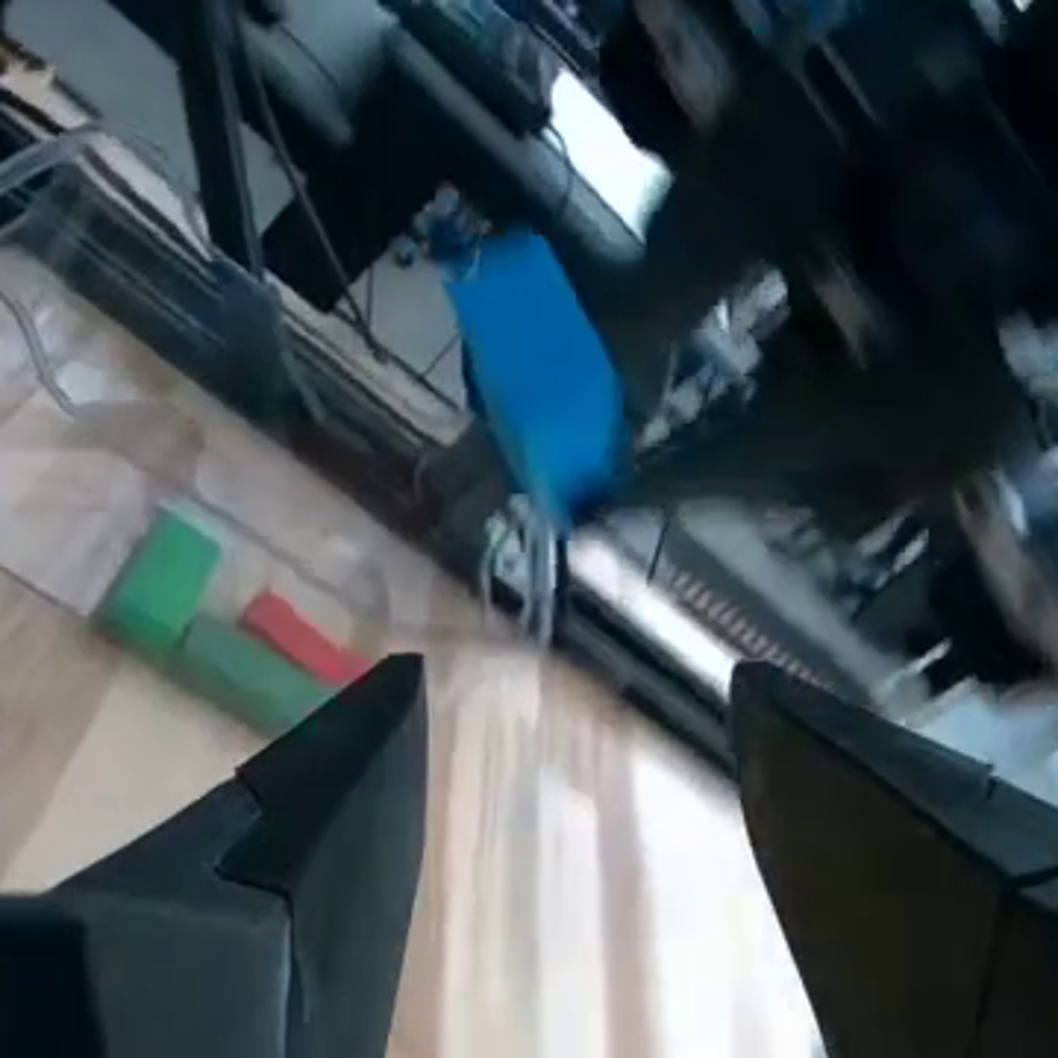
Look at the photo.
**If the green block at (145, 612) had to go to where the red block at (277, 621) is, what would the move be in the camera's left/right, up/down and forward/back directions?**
Right: 1.5 inches, down: 0.3 inches and forward: 2.1 inches

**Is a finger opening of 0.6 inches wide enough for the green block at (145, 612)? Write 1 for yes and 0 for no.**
0

